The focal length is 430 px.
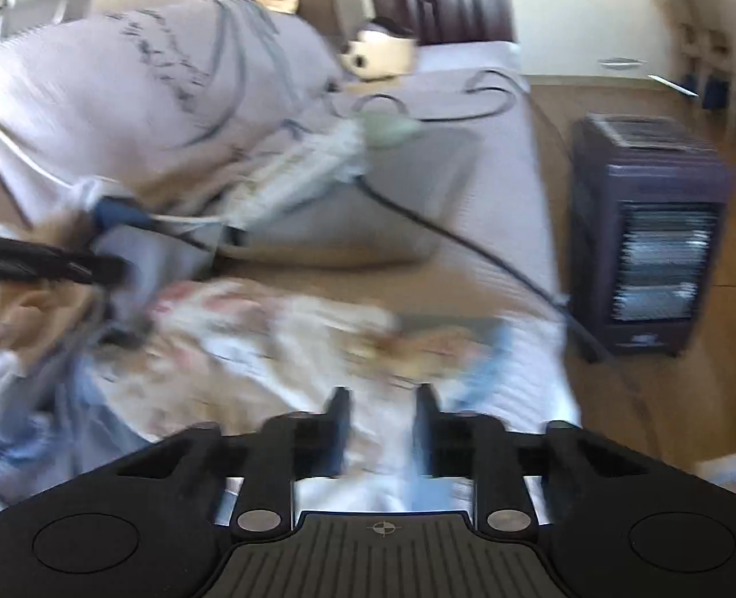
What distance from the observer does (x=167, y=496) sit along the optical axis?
60 millimetres

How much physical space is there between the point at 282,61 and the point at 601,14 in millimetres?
2530

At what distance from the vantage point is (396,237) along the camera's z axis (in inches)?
15.79

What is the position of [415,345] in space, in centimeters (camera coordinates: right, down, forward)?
(2.7, 2.6, 23.7)

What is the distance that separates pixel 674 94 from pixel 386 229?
9.979 ft

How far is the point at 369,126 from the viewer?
1.884ft

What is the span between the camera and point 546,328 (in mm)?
345

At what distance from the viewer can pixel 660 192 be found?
514 mm

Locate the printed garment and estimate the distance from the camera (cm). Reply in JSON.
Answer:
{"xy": [293, 345], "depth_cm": 26.2}

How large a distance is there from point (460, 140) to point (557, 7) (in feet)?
9.155

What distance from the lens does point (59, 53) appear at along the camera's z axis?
551 millimetres

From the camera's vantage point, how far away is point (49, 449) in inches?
11.68

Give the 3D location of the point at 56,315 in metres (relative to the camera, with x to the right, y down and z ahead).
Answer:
(-0.341, 0.019, 0.374)

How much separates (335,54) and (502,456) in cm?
158.3

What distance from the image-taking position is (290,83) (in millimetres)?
1106

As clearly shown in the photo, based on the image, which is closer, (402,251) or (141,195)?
(402,251)

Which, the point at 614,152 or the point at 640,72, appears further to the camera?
the point at 640,72

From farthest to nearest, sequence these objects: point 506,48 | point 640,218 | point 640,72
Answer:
point 640,72
point 506,48
point 640,218
